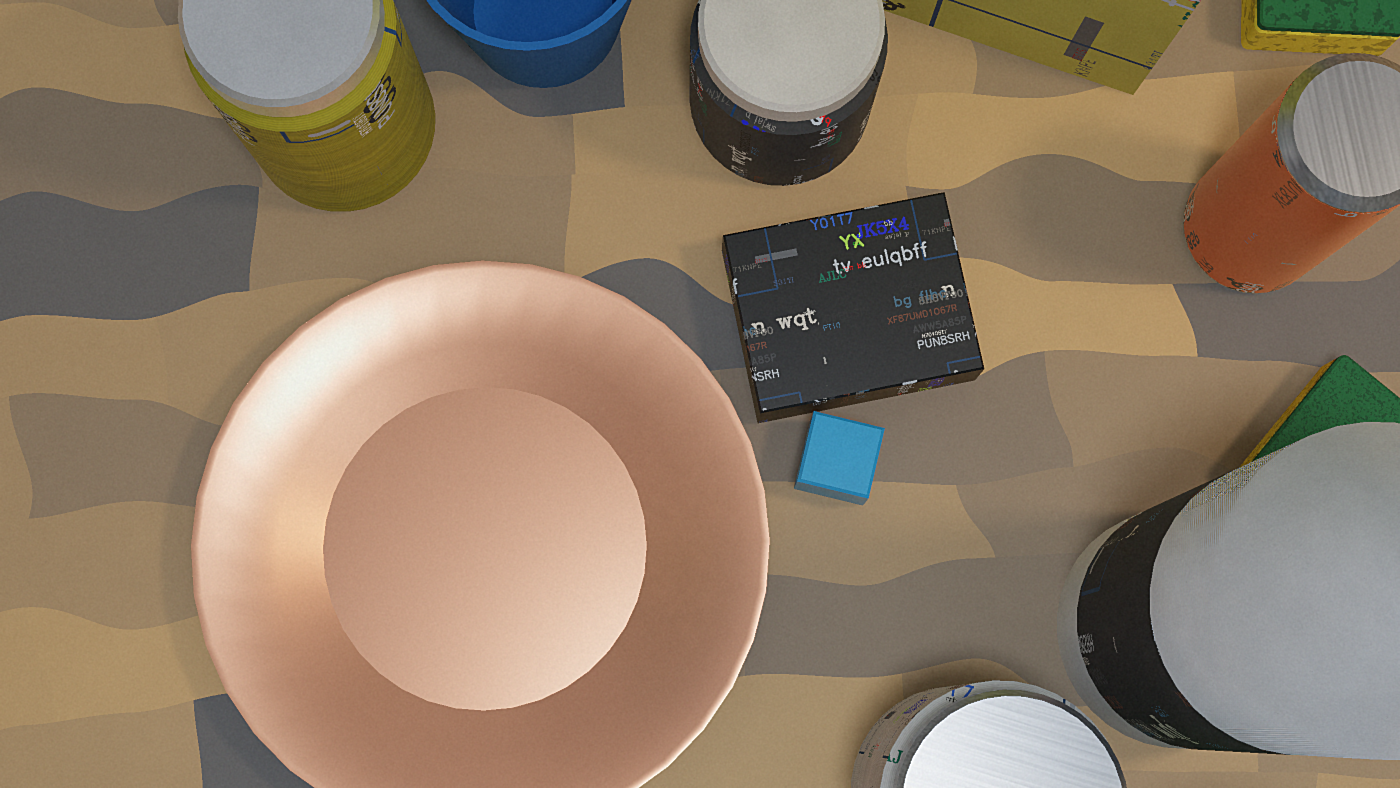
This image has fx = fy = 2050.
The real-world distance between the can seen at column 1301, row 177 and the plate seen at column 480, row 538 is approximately 31.9 centimeters.
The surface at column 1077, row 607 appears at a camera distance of 72.3 centimeters.
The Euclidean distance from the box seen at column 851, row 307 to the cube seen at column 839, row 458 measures 5.6 centimeters.
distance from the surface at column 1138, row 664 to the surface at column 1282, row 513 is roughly 13.1 centimeters
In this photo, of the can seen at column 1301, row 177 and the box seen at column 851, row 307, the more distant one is the box.
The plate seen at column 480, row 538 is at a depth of 76.2 centimeters.
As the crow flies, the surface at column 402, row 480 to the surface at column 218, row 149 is 14.9 centimeters.
